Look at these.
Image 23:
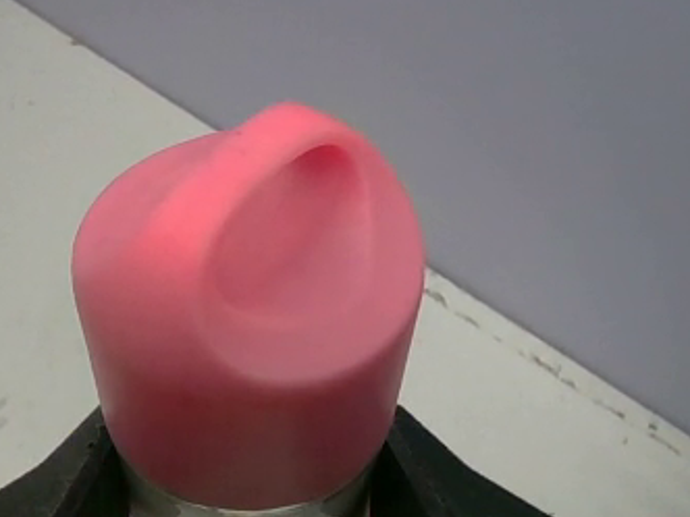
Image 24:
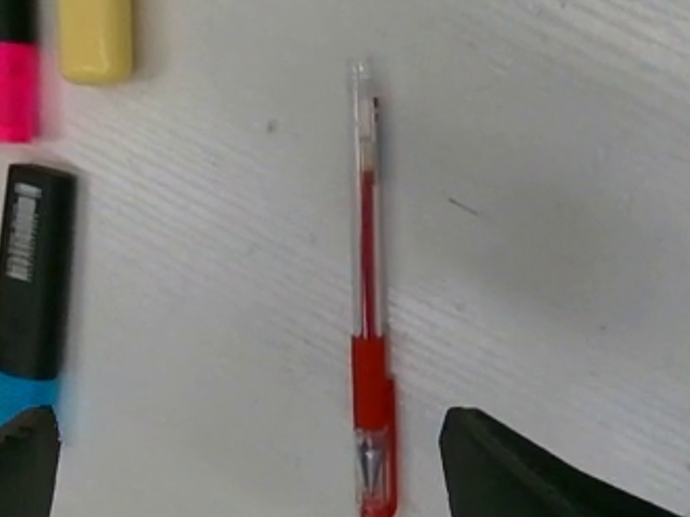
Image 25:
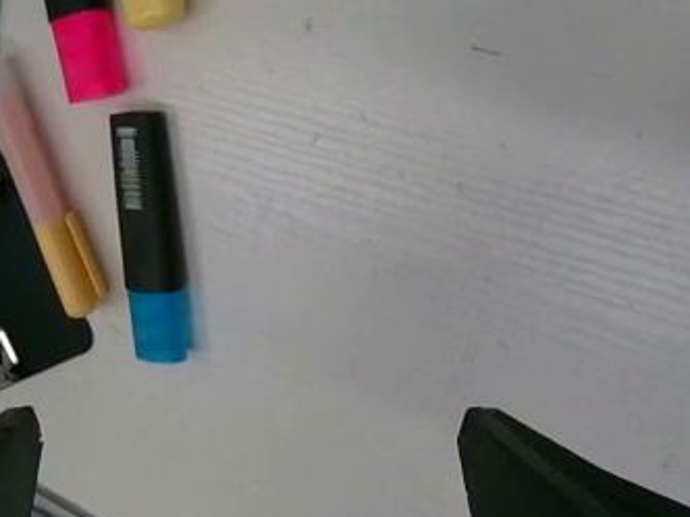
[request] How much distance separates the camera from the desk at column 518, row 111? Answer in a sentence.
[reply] The desk at column 518, row 111 is at a depth of 26.3 cm.
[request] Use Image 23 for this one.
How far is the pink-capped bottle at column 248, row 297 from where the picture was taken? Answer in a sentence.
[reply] The estimated depth of the pink-capped bottle at column 248, row 297 from the camera is 9.3 cm.
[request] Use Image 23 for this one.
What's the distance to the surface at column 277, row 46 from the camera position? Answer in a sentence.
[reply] The surface at column 277, row 46 has a depth from the camera of 48.0 cm.
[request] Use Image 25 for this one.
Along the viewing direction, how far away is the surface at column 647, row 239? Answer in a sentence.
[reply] The surface at column 647, row 239 is at a depth of 25.9 cm.
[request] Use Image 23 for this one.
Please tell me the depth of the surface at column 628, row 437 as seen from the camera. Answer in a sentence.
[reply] The distance from the camera to the surface at column 628, row 437 is 44.6 cm.
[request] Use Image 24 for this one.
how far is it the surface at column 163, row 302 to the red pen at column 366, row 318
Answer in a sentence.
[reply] A string stretched from the surface at column 163, row 302 to the red pen at column 366, row 318 would measure 7.1 cm.
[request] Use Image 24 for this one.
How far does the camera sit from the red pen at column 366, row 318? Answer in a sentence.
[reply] Along the camera's viewing axis, the red pen at column 366, row 318 is 25.3 cm out.
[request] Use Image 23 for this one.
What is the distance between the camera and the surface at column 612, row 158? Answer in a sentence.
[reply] The surface at column 612, row 158 is at a depth of 39.4 cm.
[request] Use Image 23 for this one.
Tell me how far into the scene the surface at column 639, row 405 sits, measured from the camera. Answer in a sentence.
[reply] From the look of it, the surface at column 639, row 405 is 46.1 cm from the camera.
